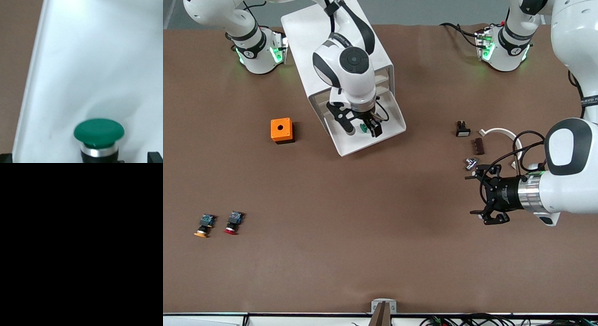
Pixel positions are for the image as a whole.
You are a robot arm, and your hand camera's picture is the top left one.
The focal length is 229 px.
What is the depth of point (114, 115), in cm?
21.6
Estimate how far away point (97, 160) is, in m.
0.17
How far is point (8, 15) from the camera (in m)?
0.27
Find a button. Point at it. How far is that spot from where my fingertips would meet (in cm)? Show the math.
Where the fingertips would meet: at (80, 157), depth ≈ 16.4 cm
Button: at (100, 135), depth ≈ 17.3 cm
Forward = object depth - fingertip depth = 17.3 - 16.4 = 0.9 cm
Right of the fingertips ≈ 1.4 cm
Down from the fingertips ≈ -1.3 cm
Straight-line distance = sqrt(forward^2 + right^2 + down^2) = sqrt(0.9^2 + 1.4^2 + (-1.3)^2) = 2.1 cm
